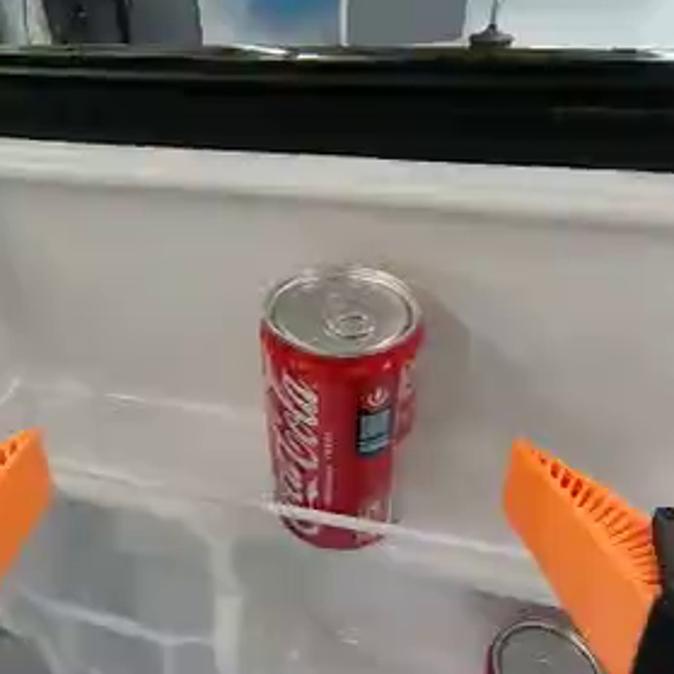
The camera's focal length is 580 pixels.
At full length, the upright red can at [334, 416] measures close to 3.6 in.
The width across the upright red can at [334, 416] works out to 2.0 in.
The photo places the upright red can at [334, 416] at a depth of 7.5 in.
